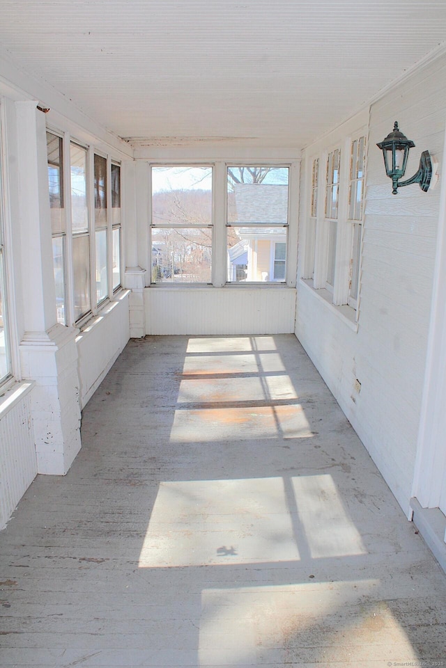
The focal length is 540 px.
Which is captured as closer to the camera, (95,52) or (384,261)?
(95,52)

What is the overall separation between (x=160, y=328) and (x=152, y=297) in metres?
0.48

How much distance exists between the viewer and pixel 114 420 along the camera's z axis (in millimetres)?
4887

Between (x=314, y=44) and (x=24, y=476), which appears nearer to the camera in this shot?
(x=314, y=44)

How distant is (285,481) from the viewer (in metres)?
3.83

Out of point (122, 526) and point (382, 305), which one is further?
point (382, 305)

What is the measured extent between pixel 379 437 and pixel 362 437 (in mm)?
446

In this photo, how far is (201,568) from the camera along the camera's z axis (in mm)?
2910

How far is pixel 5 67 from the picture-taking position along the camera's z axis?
3037 millimetres

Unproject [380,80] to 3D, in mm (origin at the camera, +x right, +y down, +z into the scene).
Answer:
(1066, -1715, 3664)

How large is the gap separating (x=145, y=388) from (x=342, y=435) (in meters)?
2.20

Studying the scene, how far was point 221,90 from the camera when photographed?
3988mm

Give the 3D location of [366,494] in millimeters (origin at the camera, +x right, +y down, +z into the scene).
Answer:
(967, 1079, 3646)

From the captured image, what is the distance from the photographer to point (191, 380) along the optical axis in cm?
603

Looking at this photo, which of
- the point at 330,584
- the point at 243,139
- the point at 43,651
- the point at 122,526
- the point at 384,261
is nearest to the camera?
the point at 43,651

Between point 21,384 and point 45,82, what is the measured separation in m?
2.07

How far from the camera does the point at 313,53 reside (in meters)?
3.04

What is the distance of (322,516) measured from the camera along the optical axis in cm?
339

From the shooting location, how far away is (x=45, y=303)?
12.3 feet

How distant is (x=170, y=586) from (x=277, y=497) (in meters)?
1.08

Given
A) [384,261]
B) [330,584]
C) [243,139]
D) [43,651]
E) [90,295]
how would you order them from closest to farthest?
[43,651]
[330,584]
[384,261]
[90,295]
[243,139]

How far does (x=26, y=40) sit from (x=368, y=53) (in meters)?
1.85

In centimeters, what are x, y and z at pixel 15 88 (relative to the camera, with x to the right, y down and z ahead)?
(-122, -145, 320)
